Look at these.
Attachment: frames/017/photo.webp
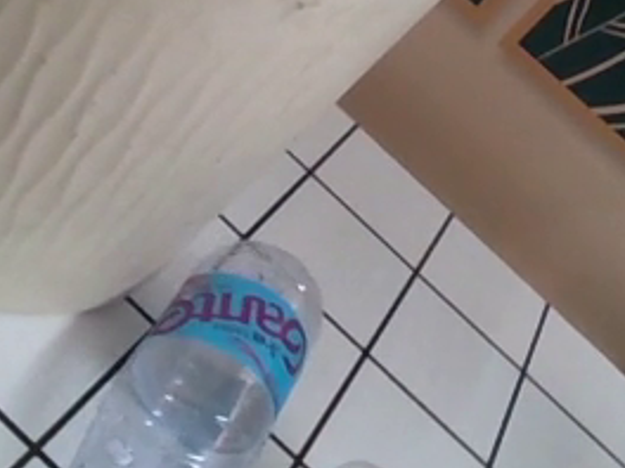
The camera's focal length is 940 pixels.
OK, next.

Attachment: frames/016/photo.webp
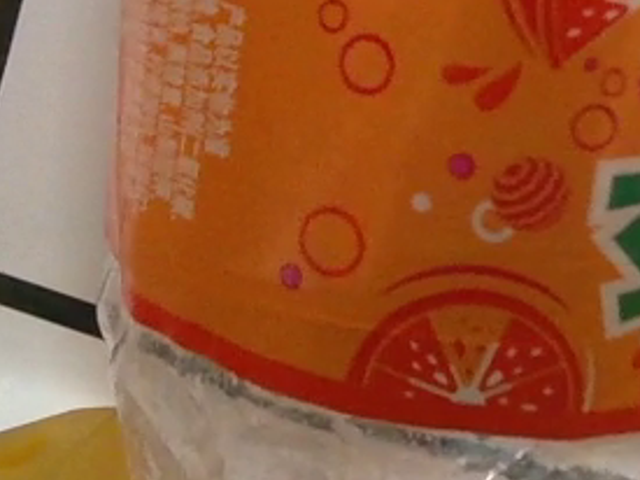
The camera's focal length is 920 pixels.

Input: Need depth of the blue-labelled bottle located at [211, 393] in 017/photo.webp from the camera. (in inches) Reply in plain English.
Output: From where the picture was taken, the blue-labelled bottle located at [211, 393] in 017/photo.webp is about 15.7 inches away.
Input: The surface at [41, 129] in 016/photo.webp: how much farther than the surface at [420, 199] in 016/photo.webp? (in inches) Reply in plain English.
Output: The surface at [41, 129] in 016/photo.webp sits deeper in the scene than the surface at [420, 199] in 016/photo.webp, by 2.0 inches.
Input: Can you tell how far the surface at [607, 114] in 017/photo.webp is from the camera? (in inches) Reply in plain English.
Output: The distance between the lens and the surface at [607, 114] in 017/photo.webp is 28.0 inches.
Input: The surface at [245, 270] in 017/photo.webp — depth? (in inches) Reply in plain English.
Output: The camera depth at the surface at [245, 270] in 017/photo.webp is 17.6 inches.
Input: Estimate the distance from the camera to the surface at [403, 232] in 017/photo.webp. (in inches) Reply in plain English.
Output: Looking through the camera, the surface at [403, 232] in 017/photo.webp is about 26.4 inches away.
